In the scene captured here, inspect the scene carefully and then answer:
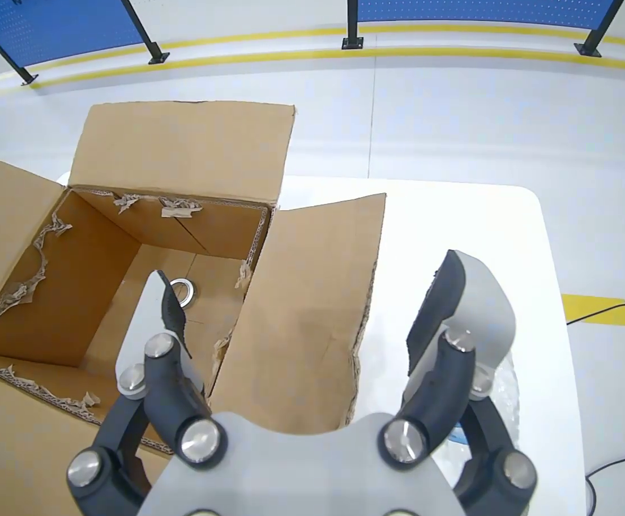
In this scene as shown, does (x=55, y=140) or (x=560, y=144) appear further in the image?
(x=55, y=140)

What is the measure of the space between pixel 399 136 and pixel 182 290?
1.272 metres

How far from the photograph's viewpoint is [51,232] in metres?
0.352

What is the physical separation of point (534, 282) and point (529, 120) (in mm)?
1384

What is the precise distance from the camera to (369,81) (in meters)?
1.562

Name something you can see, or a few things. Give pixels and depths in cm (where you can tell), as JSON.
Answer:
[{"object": "clear bottle", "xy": [495, 390]}, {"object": "roll", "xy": [184, 288], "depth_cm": 44.6}]

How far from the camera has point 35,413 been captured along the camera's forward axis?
23.8cm

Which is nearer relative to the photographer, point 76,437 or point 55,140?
point 76,437

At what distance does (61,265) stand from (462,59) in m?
2.130

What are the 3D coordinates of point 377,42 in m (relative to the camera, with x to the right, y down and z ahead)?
(0.419, -1.402, 1.686)

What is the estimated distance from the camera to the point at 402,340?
0.372 metres

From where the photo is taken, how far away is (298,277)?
24.3 cm

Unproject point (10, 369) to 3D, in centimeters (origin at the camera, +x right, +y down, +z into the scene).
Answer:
(-32.6, 12.1, 28.3)

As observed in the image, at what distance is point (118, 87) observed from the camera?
1.812 metres

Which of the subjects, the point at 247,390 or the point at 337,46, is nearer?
the point at 247,390

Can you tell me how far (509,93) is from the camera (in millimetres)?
1387

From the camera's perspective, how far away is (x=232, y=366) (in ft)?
0.769

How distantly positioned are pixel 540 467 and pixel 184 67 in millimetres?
2485
